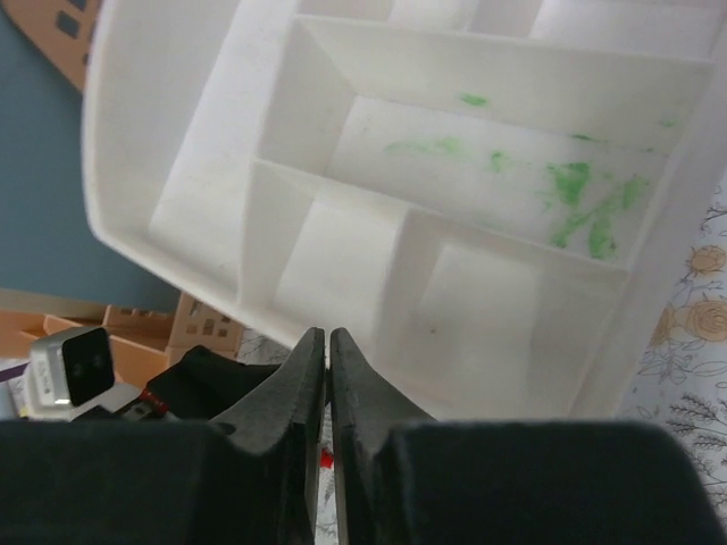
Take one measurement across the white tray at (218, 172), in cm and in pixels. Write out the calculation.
True size ≈ 23.3 cm
Edge pixels: (86, 210), (705, 210)
Size in the image = 705 - 86 = 619 px
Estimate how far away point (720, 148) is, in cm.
12.6
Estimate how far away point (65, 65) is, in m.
0.28
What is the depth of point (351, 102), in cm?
20.8
